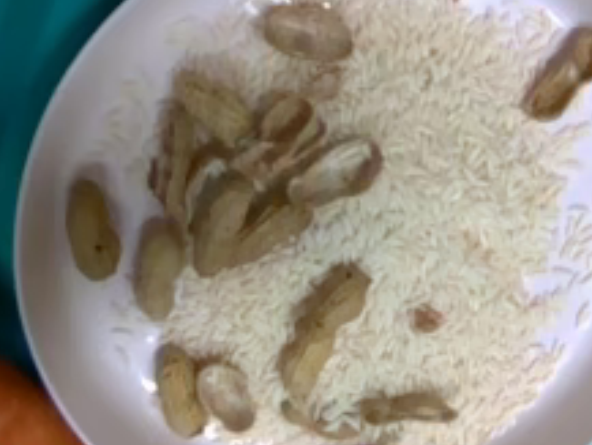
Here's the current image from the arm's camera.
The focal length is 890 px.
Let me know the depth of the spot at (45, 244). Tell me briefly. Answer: Estimated at 22.7 cm.
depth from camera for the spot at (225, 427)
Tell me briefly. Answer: 26.0 cm from the camera.
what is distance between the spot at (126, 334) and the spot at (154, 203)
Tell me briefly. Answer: I'd say 3.9 cm.
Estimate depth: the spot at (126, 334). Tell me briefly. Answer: Looks like 24.8 cm.
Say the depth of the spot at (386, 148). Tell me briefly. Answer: 23.6 cm from the camera.
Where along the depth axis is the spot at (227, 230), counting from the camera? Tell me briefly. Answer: Around 23.0 cm.
